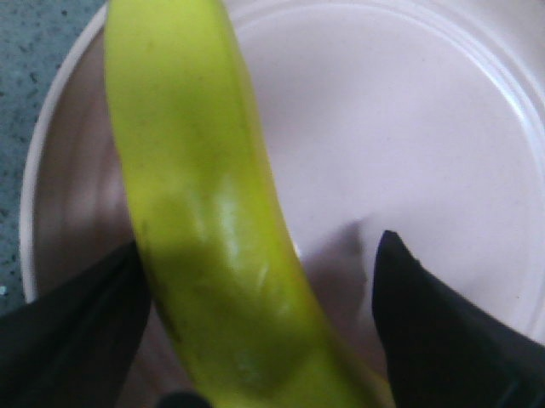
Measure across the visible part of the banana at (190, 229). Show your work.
Physical size ≈ 3.4 cm
Opposite edges: (140, 251), (275, 193)
Apparent size = sqrt((275 - 140)^2 + (251 - 193)^2) = 147 px
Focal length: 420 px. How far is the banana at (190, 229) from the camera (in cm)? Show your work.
Depth = focal length * physical size / apparent size = 420 * 3.4 / 147 = 9.7 cm
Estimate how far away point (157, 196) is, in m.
0.093
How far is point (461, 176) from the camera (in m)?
0.154
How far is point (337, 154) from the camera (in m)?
0.147
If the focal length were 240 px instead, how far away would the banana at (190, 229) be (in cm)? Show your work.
Depth = focal length * physical size / apparent size = 240 * 3.4 / 147 = 5.6 cm
